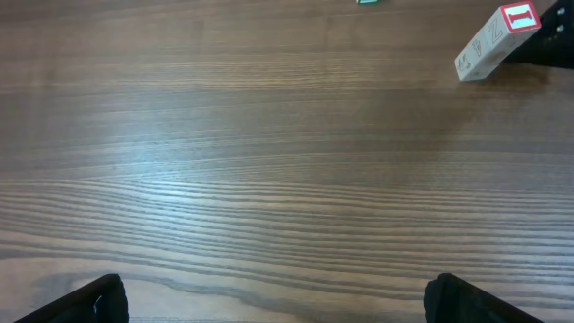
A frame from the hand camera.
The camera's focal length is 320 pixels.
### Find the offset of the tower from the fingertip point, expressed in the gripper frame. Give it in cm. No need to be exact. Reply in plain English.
The tower is 21 centimetres right, 5 centimetres up and 26 centimetres forward.

